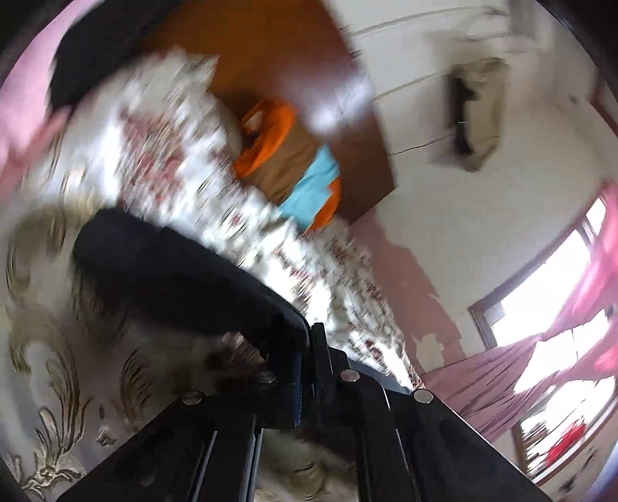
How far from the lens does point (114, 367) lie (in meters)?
0.104

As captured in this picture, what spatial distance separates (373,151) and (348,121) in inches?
10.46

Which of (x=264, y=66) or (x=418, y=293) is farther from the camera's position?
(x=418, y=293)

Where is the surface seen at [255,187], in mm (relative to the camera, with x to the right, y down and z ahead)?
(-128, -210, 582)

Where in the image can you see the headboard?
[270, 58]

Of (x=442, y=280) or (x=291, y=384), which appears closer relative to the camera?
(x=291, y=384)

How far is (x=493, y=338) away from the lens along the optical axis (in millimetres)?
1052

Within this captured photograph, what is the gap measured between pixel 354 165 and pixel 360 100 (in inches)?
13.59

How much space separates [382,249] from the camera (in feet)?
4.903

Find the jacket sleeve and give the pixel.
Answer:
(174, 278)

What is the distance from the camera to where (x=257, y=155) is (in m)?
0.544

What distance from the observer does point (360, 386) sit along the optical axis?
0.236 feet

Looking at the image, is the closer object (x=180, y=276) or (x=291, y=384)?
(x=291, y=384)

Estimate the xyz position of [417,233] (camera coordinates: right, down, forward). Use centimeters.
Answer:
(73.5, -23.1, 142.7)

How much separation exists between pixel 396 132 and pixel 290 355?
1.332 meters

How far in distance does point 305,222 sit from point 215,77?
21.90 inches

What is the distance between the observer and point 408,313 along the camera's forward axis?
1328mm

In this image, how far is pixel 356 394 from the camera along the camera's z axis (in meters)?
0.069

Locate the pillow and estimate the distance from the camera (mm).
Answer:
(286,162), 623 mm

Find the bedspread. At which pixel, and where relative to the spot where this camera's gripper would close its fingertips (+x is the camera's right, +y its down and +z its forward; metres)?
[162,147], offset (-0.181, -0.190, 0.106)

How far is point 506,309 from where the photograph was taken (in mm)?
1082
